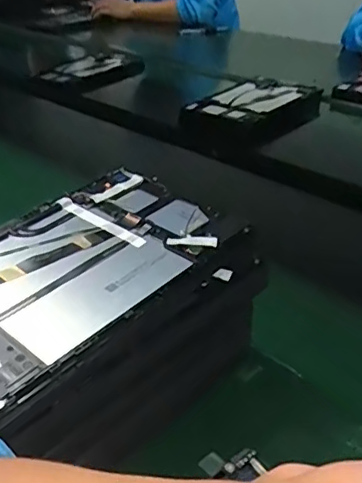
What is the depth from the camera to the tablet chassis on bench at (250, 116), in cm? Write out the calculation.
Edge pixels: (180, 111), (318, 111)
Actual size across the view: about 25.6 cm
Size in pixels = 318 - 180 = 138 px
Focal length: about 540 px
Depth = focal length * actual size / size in pixels = 540 * 25.6 / 138 = 100.2 cm
